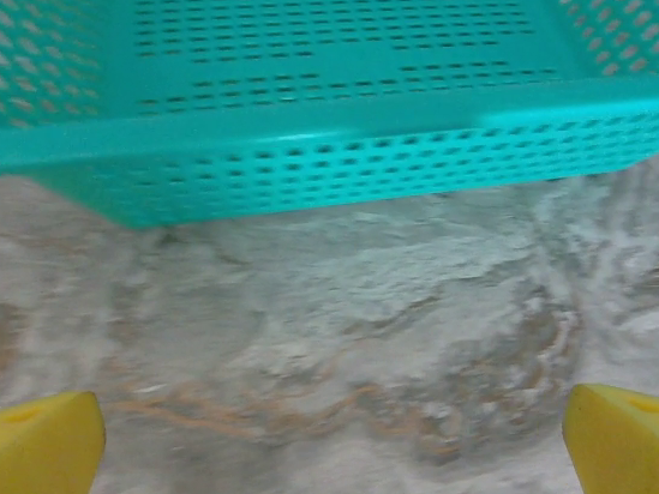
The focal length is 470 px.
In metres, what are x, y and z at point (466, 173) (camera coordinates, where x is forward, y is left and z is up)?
(0.214, -0.063, 0.034)

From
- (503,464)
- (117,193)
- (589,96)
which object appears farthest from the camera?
(503,464)

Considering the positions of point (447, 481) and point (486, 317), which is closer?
point (447, 481)

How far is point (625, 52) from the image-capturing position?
26.1cm

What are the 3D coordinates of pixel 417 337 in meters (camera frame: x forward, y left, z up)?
(0.212, -0.039, -0.041)

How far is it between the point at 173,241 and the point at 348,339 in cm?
9.4

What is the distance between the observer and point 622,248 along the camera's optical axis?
0.24 meters

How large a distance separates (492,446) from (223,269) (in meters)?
0.14

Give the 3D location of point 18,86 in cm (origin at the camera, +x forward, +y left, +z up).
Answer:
(18.3, 12.4, 6.4)

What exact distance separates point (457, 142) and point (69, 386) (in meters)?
0.18

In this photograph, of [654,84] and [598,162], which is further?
[598,162]

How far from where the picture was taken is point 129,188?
0.553 ft

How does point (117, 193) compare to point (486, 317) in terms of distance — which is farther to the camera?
point (486, 317)

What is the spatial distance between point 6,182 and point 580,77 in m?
0.33

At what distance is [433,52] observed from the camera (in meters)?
0.29

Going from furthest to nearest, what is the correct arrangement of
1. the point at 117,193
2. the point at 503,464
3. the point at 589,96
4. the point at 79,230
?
the point at 79,230, the point at 503,464, the point at 117,193, the point at 589,96

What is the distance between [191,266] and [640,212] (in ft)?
0.79

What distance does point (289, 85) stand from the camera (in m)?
0.27

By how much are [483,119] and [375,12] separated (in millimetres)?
199

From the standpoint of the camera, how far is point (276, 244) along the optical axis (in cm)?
22.6

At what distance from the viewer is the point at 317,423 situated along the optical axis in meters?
0.19

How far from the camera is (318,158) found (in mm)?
168

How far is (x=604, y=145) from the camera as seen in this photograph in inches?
8.28
